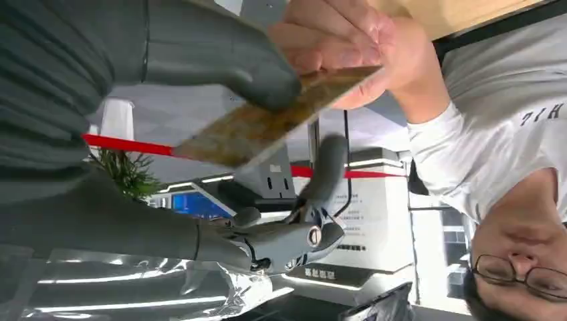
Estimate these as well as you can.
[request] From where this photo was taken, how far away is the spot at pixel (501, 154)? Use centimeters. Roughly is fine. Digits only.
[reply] 58
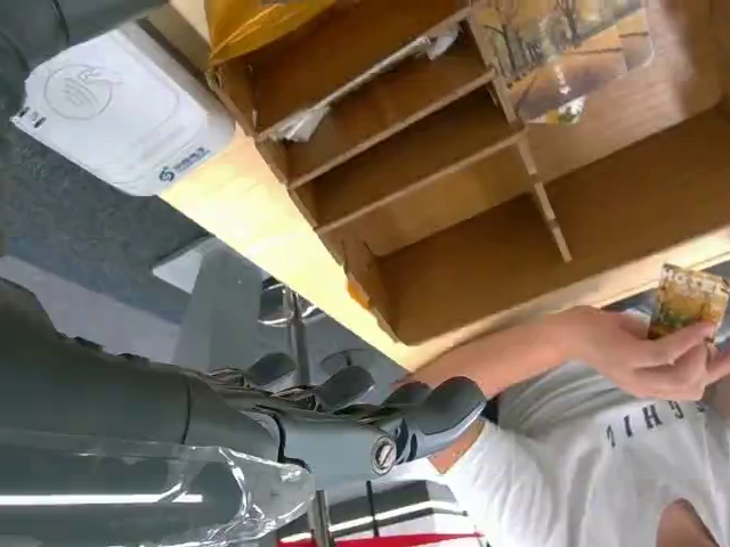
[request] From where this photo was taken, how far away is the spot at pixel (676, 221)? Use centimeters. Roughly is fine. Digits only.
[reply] 25
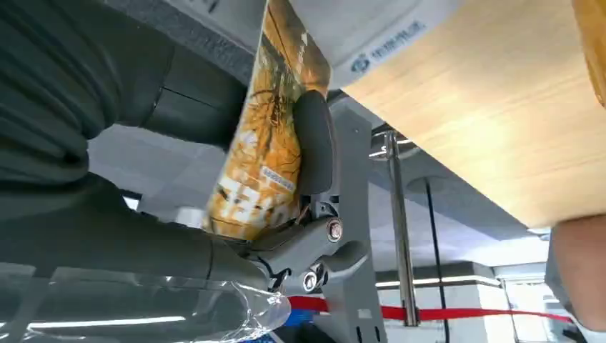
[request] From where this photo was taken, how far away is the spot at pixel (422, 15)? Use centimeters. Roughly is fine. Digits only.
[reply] 13
